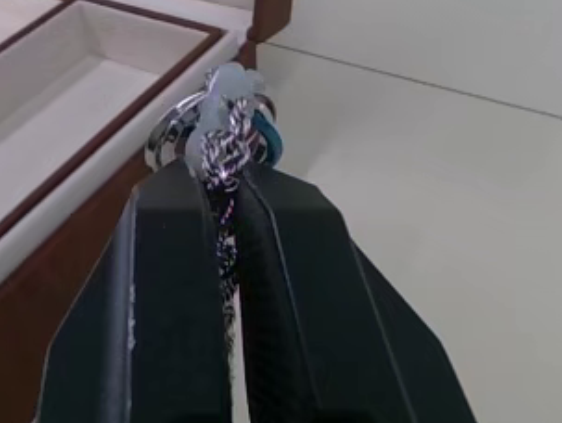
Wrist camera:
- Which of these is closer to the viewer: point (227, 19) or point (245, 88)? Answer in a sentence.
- It looks like point (245, 88) is nearer.
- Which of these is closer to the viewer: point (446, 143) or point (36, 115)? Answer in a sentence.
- It looks like point (36, 115) is nearer.
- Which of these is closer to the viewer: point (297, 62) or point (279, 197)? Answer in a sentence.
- It looks like point (279, 197) is nearer.
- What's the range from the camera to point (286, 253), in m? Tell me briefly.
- About 0.074 metres.
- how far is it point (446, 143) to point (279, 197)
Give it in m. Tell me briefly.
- Somewhere around 0.222 metres.
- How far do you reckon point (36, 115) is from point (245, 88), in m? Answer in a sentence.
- My estimate is 0.170 metres.
